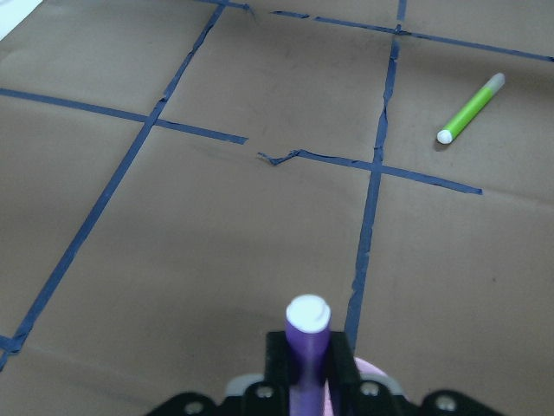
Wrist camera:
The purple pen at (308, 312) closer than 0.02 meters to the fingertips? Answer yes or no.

No

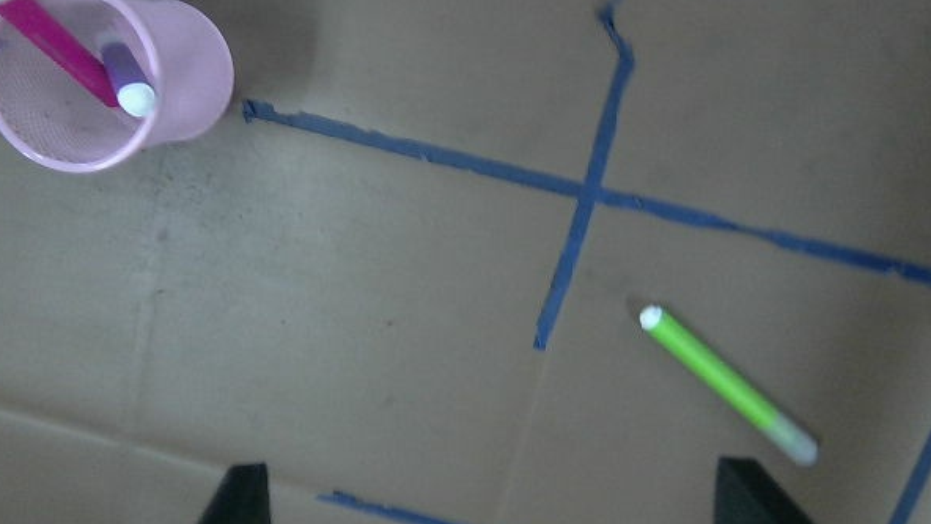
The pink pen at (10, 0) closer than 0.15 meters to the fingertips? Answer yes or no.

No

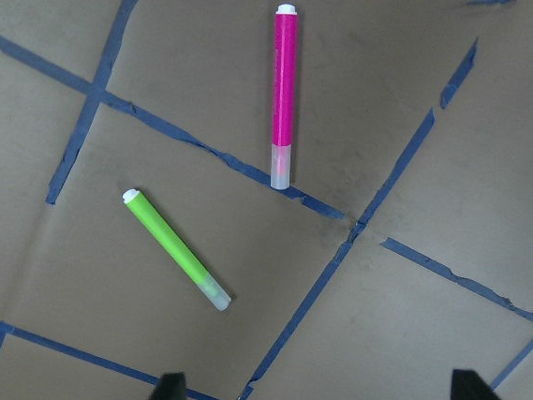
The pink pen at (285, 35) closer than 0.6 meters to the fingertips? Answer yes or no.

Yes

